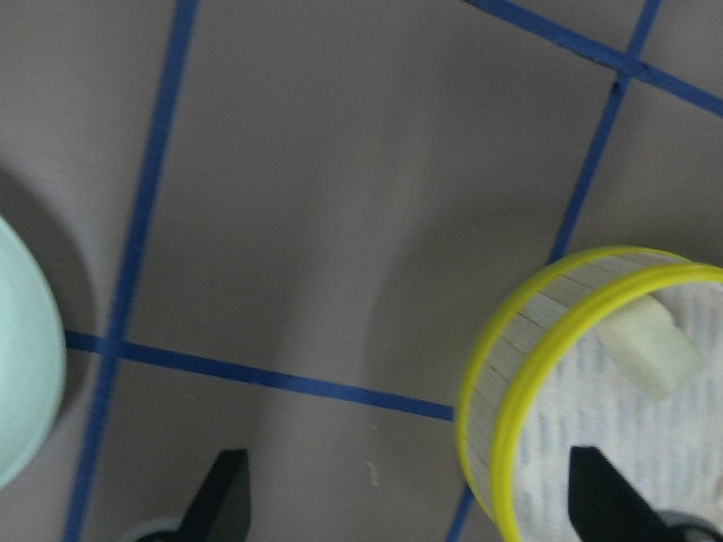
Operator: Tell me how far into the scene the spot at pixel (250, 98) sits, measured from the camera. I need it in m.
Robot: 0.27 m
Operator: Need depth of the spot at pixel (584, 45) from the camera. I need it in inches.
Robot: 12 in
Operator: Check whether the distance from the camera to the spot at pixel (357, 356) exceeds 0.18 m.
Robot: Yep
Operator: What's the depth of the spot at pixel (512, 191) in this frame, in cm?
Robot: 32 cm
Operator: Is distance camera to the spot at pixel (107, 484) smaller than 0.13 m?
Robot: Nope
